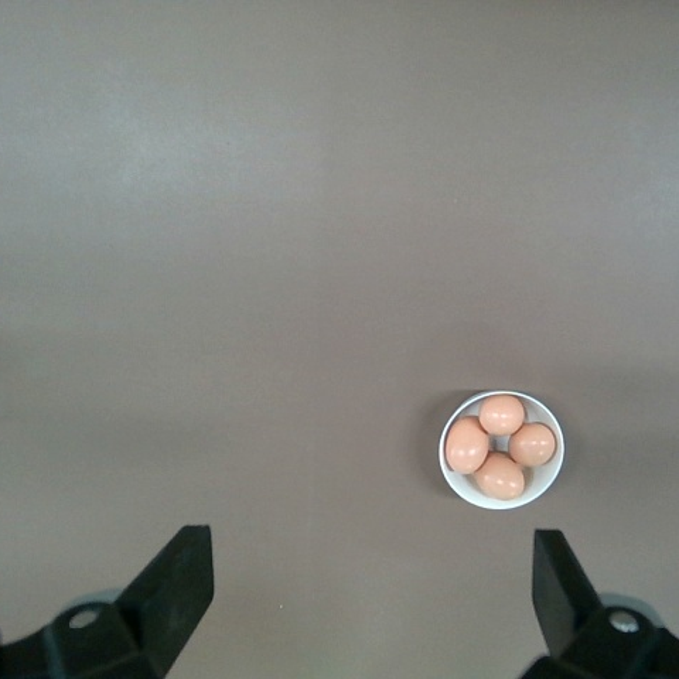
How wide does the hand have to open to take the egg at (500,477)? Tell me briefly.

Roughly 4.4 cm.

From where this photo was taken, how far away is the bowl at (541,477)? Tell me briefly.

About 53.2 cm from the camera.

